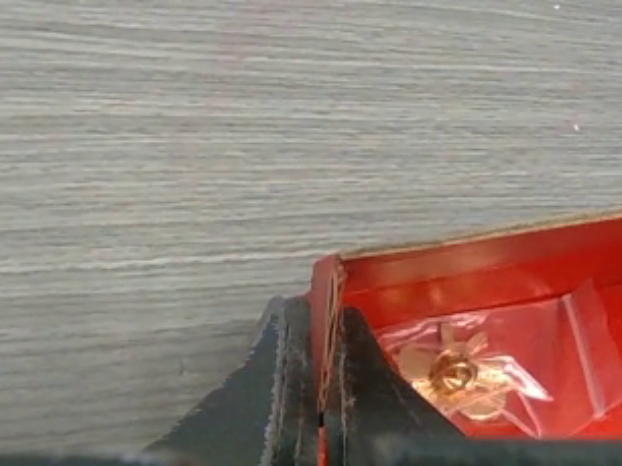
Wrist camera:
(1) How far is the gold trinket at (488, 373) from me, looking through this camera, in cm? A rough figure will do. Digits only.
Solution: 20
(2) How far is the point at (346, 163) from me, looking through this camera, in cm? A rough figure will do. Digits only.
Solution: 24
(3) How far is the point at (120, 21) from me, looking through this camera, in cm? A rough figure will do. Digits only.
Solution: 24
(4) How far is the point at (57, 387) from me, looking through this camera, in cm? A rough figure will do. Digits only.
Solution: 18
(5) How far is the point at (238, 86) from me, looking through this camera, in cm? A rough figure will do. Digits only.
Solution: 24
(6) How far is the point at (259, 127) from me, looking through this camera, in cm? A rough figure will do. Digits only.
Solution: 24
